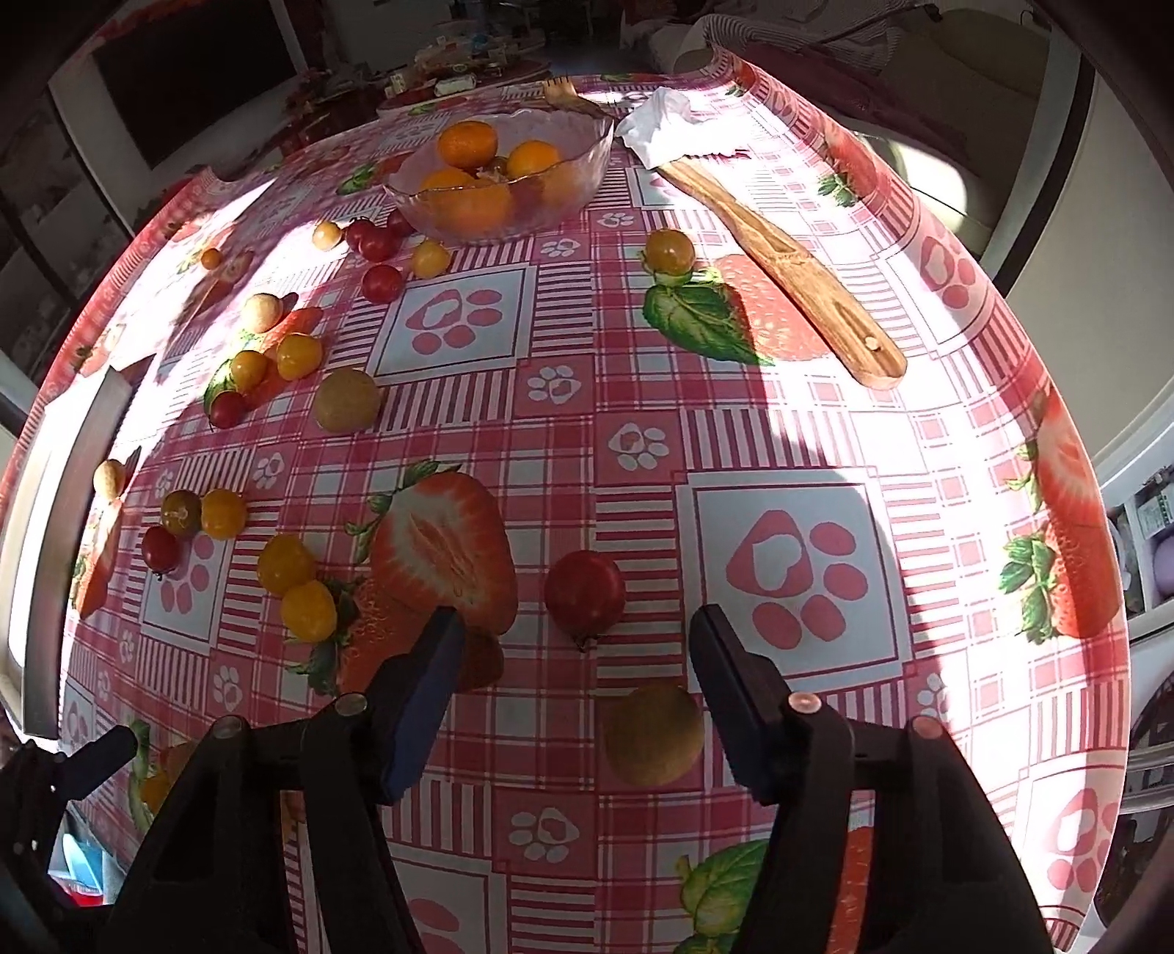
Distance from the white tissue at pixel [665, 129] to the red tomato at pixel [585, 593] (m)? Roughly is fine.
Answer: ~0.29 m
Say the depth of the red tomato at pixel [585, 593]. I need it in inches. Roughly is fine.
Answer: ~5 in
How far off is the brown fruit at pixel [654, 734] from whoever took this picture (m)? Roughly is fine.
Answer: ~0.09 m
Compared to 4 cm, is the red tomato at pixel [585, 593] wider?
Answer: No
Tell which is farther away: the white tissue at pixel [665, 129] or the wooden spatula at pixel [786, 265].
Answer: The white tissue
